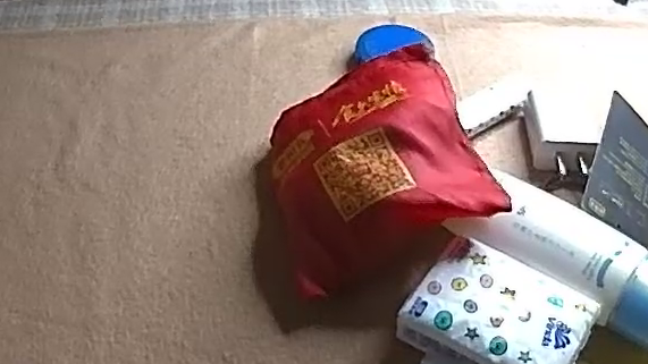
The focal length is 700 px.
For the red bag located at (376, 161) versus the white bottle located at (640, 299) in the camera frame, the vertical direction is up.
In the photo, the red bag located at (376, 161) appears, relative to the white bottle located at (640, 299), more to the left.
